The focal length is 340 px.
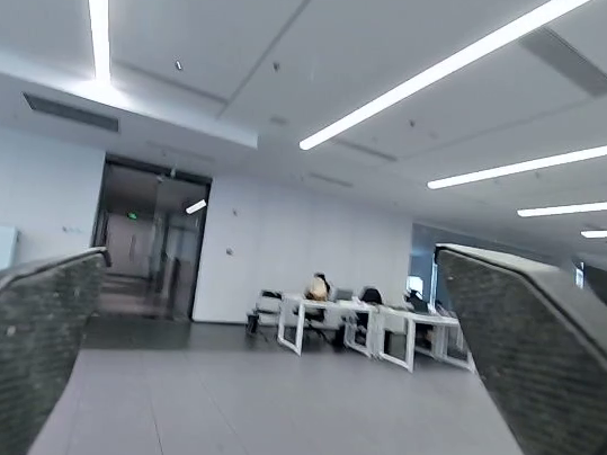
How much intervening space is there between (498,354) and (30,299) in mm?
108

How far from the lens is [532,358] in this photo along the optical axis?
74 millimetres

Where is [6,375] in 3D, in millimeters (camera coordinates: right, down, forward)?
(-64, 32, 70)

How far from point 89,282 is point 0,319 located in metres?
0.022

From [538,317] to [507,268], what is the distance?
1.2 cm

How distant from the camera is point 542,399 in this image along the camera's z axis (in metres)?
0.073

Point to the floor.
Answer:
(221, 439)

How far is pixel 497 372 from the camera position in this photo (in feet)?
0.271

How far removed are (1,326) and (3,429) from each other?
24 millimetres

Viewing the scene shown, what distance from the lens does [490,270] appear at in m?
0.081

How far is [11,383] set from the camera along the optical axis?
0.071 m

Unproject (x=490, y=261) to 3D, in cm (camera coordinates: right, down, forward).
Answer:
(4.4, 0.8, 8.1)

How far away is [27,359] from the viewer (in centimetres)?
7.4

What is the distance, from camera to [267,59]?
8.981 ft

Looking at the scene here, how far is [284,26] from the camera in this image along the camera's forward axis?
2362 millimetres
